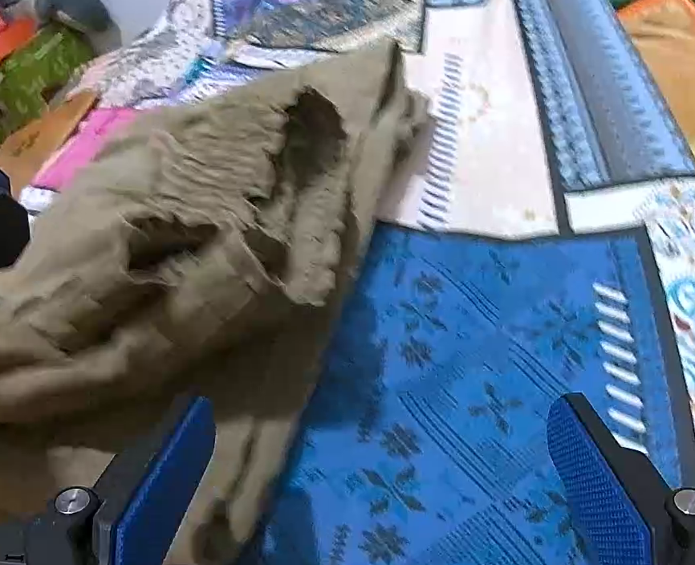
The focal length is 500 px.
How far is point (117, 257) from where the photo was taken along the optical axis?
14.3 centimetres

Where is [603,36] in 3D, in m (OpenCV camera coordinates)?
(0.194, -0.190, 0.310)

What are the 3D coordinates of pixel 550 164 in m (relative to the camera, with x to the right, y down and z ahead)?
(0.115, -0.067, 0.259)

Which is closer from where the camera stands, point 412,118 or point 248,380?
point 248,380

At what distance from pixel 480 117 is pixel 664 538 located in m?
0.302

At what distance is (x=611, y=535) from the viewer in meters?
0.070

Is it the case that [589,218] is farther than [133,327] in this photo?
Yes

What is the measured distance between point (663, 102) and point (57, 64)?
181.3 cm

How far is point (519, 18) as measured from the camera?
362mm

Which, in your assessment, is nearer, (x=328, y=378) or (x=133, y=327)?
(x=133, y=327)

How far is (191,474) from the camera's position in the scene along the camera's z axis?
98 mm

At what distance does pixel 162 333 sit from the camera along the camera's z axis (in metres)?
0.146

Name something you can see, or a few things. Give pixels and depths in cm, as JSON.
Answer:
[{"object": "cardboard box", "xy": [16, 63], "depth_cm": 123.9}, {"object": "patchwork bed cover", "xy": [473, 384], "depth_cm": 17.3}]

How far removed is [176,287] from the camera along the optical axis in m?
0.144

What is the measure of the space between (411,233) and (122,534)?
0.195 meters

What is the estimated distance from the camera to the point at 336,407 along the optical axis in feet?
0.554

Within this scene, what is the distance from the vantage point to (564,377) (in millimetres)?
170

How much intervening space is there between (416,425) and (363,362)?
0.107ft
